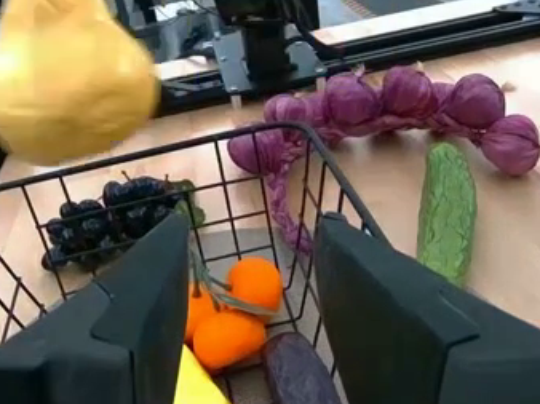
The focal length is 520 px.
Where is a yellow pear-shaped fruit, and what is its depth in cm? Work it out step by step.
Location: (61, 58)
Edge pixels: (3, 7), (112, 146)
Size in the image = √((112 − 3)² + (146 − 7)²) = 177 px
True size ≈ 6.5 cm
Distance from the camera = focal length × true size ÷ size in the image = 520 × 6.5 ÷ 177 = 19.1 cm
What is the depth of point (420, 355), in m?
0.063
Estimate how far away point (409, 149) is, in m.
0.496
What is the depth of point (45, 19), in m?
0.190
